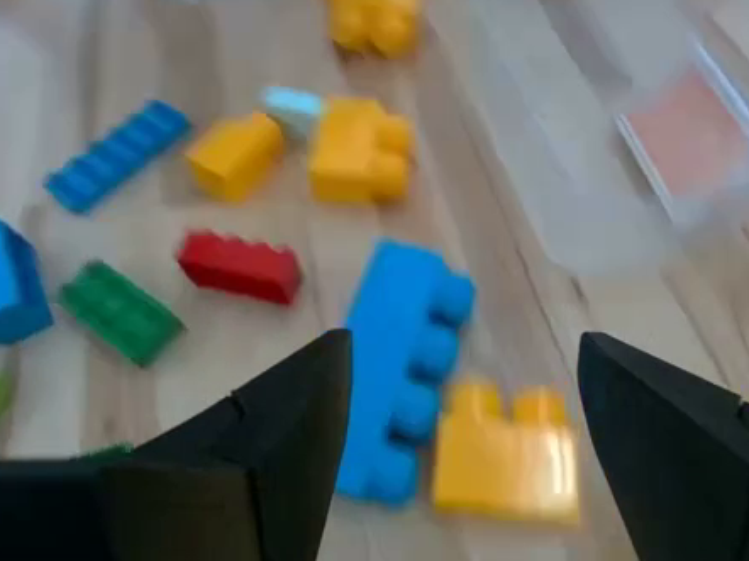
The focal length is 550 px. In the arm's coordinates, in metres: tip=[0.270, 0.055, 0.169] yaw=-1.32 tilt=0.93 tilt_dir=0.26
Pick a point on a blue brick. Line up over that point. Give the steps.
Blue brick: pixel (402, 366)
Spot straight below the gripper: (443, 491)
Offset right in the picture: about -0.018 m
Offset up in the picture: about 0.057 m
Picture right, in the arm's axes = (cos(yaw), sin(yaw)) = (cos(-1.32), sin(-1.32)) = (0.248, -0.969)
Picture up, in the arm's axes = (-sin(yaw), cos(yaw)) = (0.969, 0.248)
Move = offset right * picture right + offset up * picture up = -0.018 * (0.248, -0.969) + 0.057 * (0.969, 0.248) = (0.051, 0.032) m
Target = tip + move = (0.270, 0.055) + (0.051, 0.032) = (0.321, 0.087) m
Length of the move = sqrt(0.051^2 + 0.032^2) = 0.060 m
Lined up to begin with (within 0.02 m)? 0.060 >= 0.02, so no
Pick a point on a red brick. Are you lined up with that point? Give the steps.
Red brick: pixel (238, 268)
Spot straight below the gripper: (443, 491)
Offset right in the picture: about -0.108 m
Offset up in the picture: about 0.112 m
Picture right, in the arm's axes = (cos(yaw), sin(yaw)) = (cos(-1.32), sin(-1.32)) = (0.248, -0.969)
Picture up, in the arm's axes = (-sin(yaw), cos(yaw)) = (0.969, 0.248)
Move = offset right * picture right + offset up * picture up = -0.108 * (0.248, -0.969) + 0.112 * (0.969, 0.248) = (0.082, 0.132) m
Target = tip + move = (0.270, 0.055) + (0.082, 0.132) = (0.352, 0.187) m
Length of the move = sqrt(0.082^2 + 0.132^2) = 0.155 m
Lined up (within 0.02 m)? 0.155 >= 0.02, so no
